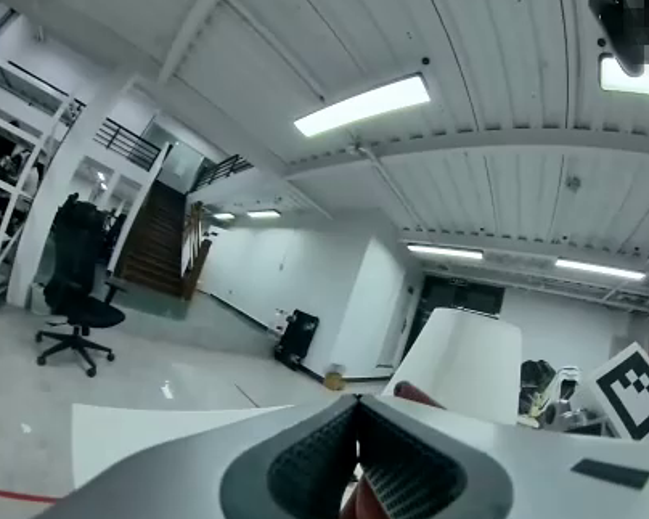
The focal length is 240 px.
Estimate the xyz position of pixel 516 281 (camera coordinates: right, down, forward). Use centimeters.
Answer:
(338.4, 35.3, 351.7)

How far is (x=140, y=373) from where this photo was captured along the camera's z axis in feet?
5.65

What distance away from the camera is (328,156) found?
293.8 centimetres

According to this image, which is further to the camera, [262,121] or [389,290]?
[389,290]

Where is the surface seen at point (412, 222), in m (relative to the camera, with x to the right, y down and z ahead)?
(1.395, -0.611, 3.727)

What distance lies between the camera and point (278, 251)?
487.3 cm

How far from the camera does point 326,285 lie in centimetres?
380.8

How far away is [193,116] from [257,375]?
3.17 meters

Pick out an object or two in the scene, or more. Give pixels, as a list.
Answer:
- office chair (79, 304)

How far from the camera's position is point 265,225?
5.47 metres

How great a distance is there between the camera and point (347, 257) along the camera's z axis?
3.77 metres

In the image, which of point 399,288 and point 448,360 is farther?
point 399,288

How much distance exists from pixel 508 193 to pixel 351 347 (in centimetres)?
297.3

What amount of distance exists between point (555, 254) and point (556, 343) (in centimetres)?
173.3

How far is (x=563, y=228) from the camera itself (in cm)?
215.6

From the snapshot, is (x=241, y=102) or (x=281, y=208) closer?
(x=241, y=102)

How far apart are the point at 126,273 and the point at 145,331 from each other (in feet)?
6.40

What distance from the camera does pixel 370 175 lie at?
3.04 meters
